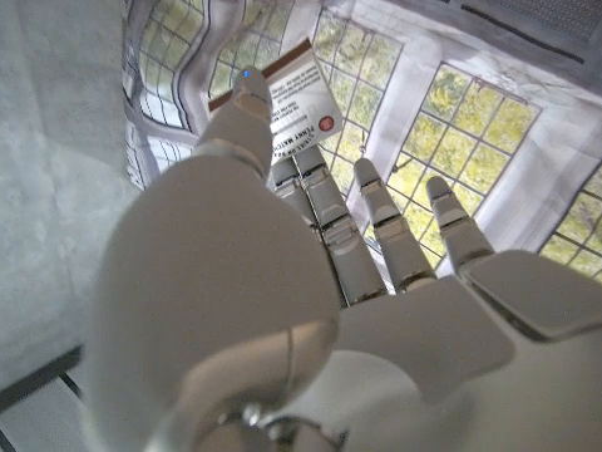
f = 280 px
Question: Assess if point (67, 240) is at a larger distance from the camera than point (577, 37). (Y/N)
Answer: Y

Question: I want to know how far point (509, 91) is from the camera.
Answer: about 39.5 cm

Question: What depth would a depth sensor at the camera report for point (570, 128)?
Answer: about 38.0 cm

